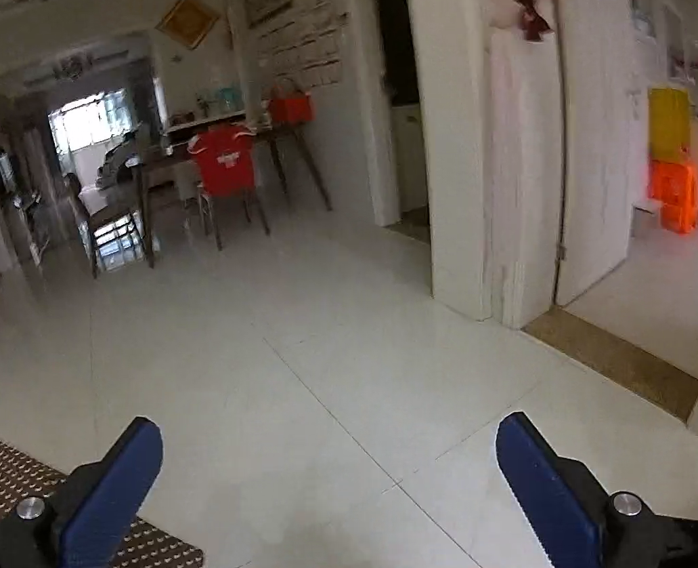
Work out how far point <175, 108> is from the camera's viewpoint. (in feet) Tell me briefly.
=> From where the picture was taken, point <175, 108> is about 13.4 feet away.
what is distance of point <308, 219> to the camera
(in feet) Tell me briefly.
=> The camera is separated from point <308, 219> by 10.8 feet.
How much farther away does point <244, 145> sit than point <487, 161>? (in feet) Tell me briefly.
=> From the camera, point <244, 145> is more distant than point <487, 161> by 4.2 feet.
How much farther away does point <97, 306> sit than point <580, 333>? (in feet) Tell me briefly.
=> Point <97, 306> is more remote from the camera than point <580, 333> by 2.4 feet.
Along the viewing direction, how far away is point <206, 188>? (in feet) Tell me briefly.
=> The camera sees point <206, 188> at a depth of 9.0 feet.
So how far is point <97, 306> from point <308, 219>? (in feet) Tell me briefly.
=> Between point <97, 306> and point <308, 219>, the distance is 5.7 feet.
